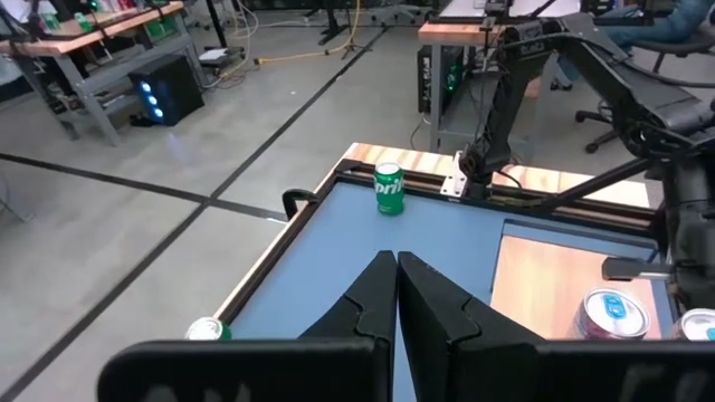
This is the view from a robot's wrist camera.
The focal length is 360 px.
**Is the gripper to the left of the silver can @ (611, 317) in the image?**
yes

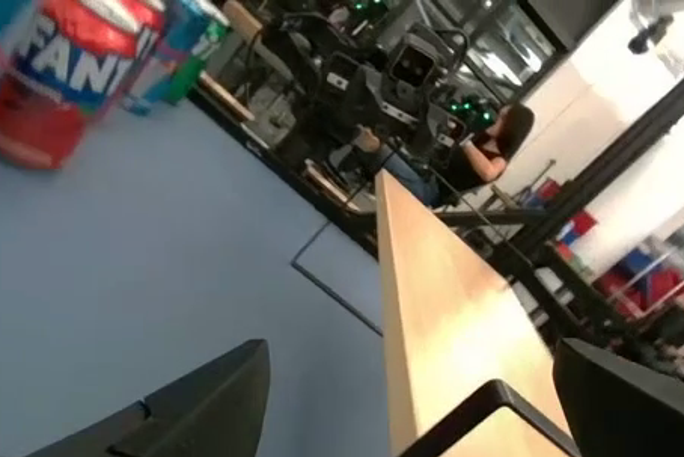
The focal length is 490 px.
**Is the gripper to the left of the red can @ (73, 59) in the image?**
no

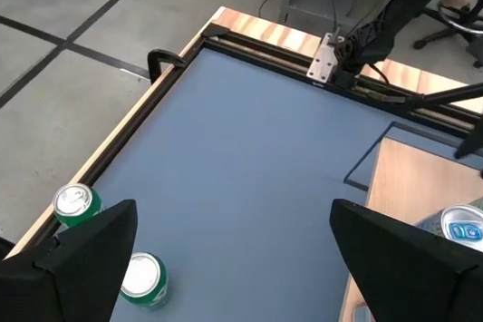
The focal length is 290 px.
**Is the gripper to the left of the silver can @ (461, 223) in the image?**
yes

